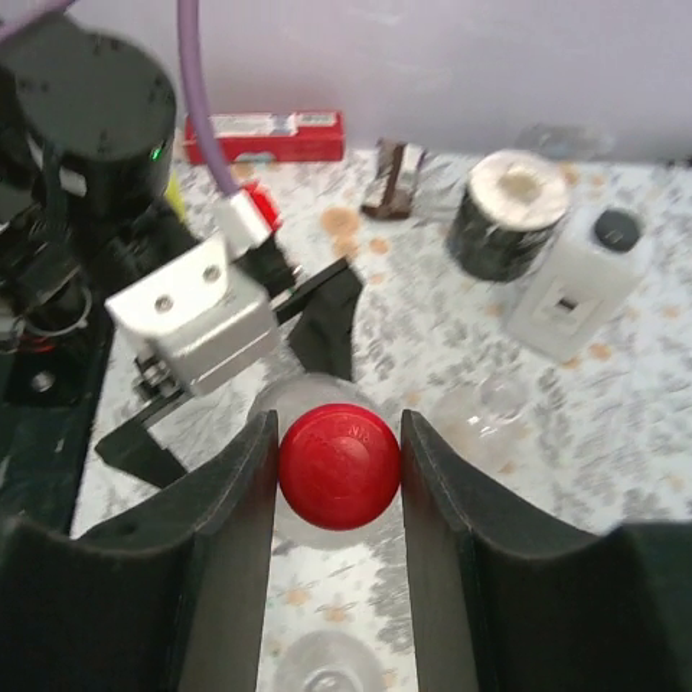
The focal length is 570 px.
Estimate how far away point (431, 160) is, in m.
0.715
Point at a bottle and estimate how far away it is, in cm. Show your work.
Pixel: (597, 263)
Endpoints: (546, 257), (619, 306)
Apparent size = sqrt((619 - 546)**2 + (306 - 257)**2) = 88 px
Real size ~ 7.5 cm
Depth = focal length * real size / apparent size = 570 * 7.5 / 88 = 48.6 cm
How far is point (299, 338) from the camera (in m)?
0.275
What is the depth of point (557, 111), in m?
0.725
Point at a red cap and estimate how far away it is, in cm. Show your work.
Pixel: (340, 453)
Endpoints: (340, 404), (340, 529)
Apparent size = 529 - 404 = 125 px
Real size ~ 2.9 cm
Depth = focal length * real size / apparent size = 570 * 2.9 / 125 = 13.2 cm
